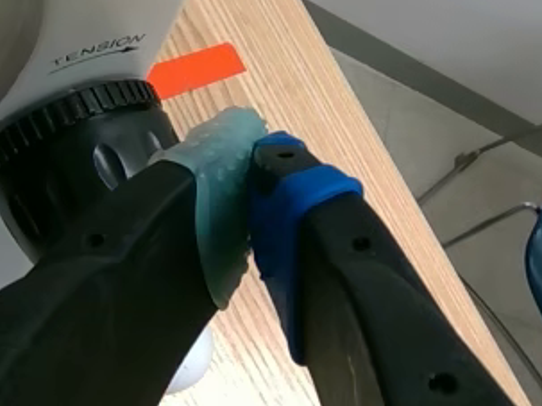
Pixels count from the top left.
Q1. In terms of distance from the camera, does the point at 460,177 exceed the point at 331,109? (yes/no)
A1. yes

Q2. What's the as-the-crow-flies distance from the point at 285,50 to the point at 533,353? (Unit: feet)
A2. ~3.8 ft

Q3. How far is the point at 448,124 to the point at 331,109? (Unit: feet)
A3. ~3.6 ft

Q4. If I'm looking through this camera, how far away is the point at 448,124? (Unit: feet)
A4. ~4.8 ft

Q5. Is the point at 521,331 nearer the camera than the point at 285,50 is? (yes/no)
A5. no

Q6. the depth at the point at 412,126? (Unit: feet)
A6. ~4.7 ft

Q7. how far away is the point at 533,353 from the camera in this shot
(Unit: feet)
A7. ~4.6 ft

